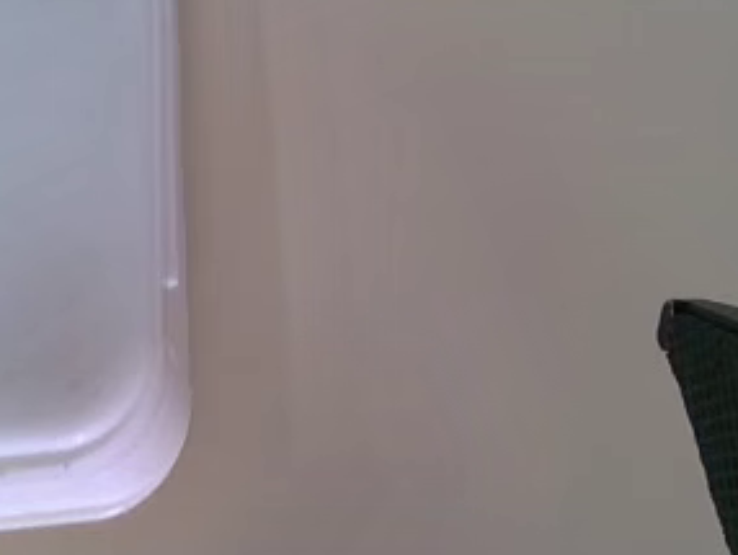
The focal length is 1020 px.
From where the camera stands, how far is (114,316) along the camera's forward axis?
0.439ft

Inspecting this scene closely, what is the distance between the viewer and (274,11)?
201 mm

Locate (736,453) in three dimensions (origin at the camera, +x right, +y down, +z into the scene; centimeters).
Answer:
(3.2, 1.5, 9.4)

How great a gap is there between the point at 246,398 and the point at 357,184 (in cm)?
4.4

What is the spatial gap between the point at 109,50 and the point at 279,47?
0.05 meters

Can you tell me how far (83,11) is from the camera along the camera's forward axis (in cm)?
16.2

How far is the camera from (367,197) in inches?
7.05

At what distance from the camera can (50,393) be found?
128 millimetres

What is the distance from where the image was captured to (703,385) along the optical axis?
99 millimetres

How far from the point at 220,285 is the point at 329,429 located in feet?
0.11

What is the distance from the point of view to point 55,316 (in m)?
0.13

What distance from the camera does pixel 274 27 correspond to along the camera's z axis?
0.654 feet

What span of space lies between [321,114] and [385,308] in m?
0.04

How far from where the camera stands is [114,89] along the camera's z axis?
0.15 meters

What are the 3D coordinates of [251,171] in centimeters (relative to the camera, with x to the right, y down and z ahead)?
(-2.1, -1.9, 18.3)

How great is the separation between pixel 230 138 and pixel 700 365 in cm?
10.9

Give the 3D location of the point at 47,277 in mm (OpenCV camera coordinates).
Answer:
(-44, 0, 137)
